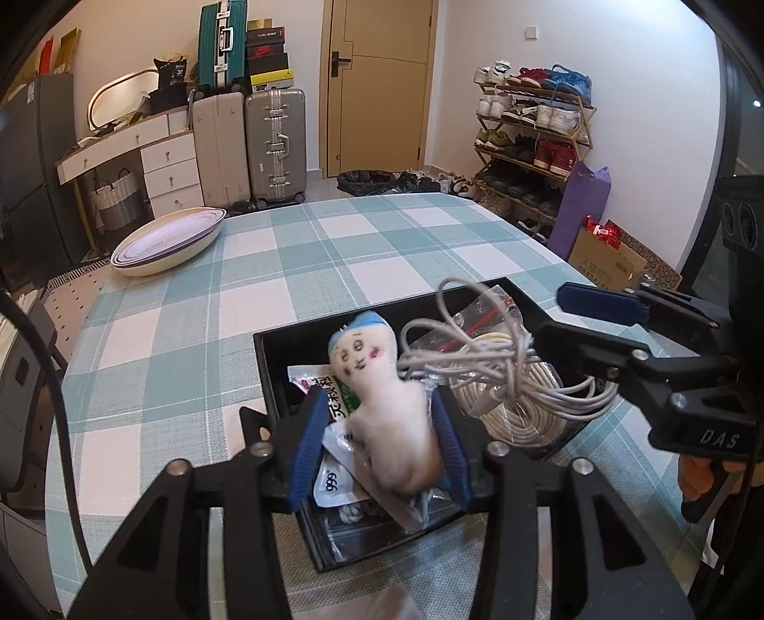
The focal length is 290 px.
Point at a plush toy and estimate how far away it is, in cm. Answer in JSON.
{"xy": [391, 420], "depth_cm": 11.0}
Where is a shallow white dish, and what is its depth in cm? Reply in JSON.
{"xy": [163, 257], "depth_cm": 28.3}
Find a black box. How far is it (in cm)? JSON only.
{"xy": [295, 345], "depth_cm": 15.7}
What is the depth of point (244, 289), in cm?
29.2
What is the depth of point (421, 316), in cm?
18.4
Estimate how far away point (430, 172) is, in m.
2.286
